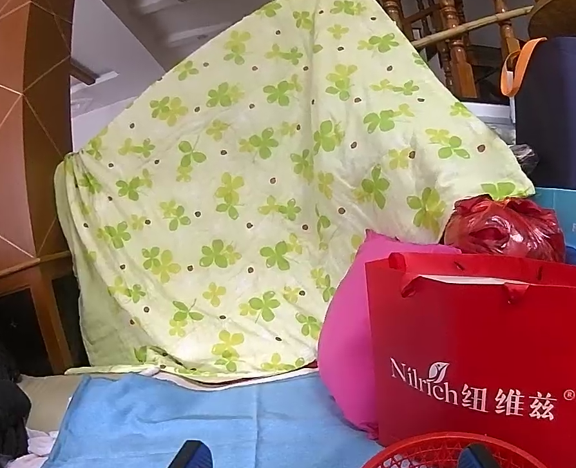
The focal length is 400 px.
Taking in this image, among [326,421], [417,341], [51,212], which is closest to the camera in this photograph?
[417,341]

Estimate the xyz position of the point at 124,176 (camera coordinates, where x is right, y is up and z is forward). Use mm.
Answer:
(-566, 223, 1294)

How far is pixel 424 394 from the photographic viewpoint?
1.576 ft

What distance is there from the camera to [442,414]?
456 mm

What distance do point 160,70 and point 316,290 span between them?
12.317ft

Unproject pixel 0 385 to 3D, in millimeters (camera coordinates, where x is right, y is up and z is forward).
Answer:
(-765, -323, 775)

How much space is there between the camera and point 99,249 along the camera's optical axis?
120.5cm

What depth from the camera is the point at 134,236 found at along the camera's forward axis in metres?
1.259

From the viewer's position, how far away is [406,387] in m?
0.516

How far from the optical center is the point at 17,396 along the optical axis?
0.801 metres

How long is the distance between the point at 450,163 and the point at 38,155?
1.271 metres

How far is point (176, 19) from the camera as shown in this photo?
133.25 inches

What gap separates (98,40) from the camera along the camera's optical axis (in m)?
3.048

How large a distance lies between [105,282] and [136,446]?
1.959 feet

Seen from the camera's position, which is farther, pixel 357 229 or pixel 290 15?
pixel 290 15

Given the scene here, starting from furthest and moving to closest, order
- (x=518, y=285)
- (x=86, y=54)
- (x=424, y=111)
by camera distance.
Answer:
(x=86, y=54) → (x=424, y=111) → (x=518, y=285)

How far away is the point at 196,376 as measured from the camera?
1.006 meters

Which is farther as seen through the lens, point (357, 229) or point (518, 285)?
point (357, 229)

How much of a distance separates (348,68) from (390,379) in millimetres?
922

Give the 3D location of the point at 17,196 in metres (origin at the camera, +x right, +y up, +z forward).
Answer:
(-0.889, 0.185, 1.088)

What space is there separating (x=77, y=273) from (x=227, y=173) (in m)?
0.624

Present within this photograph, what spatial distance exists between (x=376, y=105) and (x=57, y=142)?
114.2 cm

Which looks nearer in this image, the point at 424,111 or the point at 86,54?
the point at 424,111
